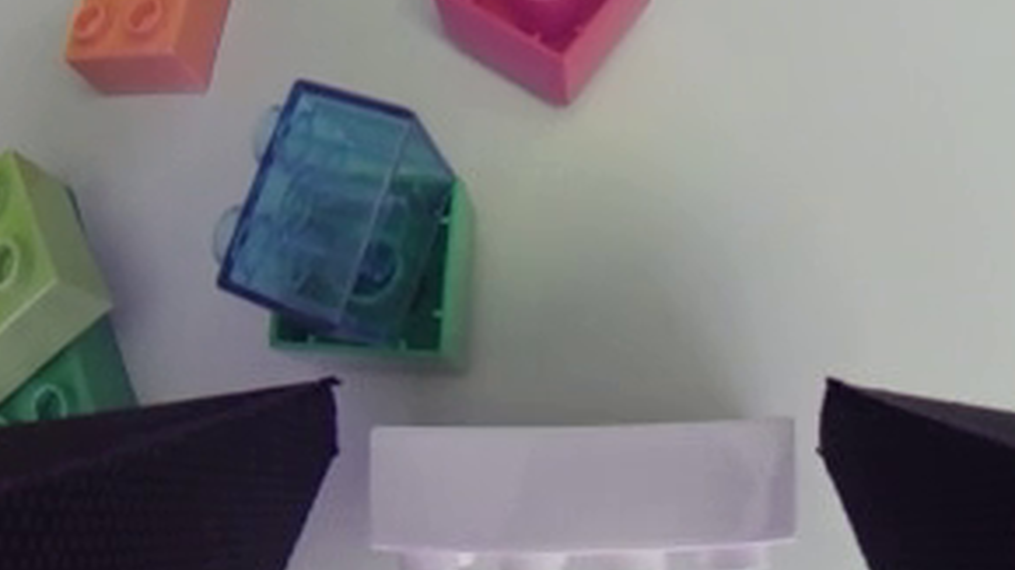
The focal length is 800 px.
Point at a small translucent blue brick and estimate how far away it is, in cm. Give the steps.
Pixel: (327, 257)
Edges: (302, 320), (385, 104)
Size in pixels = √((385 - 302)² + (320 - 104)²) = 231 px
Real size ≈ 3.1 cm
Depth = focal length × real size / size in pixels = 800 × 3.1 / 231 = 10.7 cm
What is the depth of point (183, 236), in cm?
15.5
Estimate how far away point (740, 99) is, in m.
0.163
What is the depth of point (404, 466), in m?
0.110
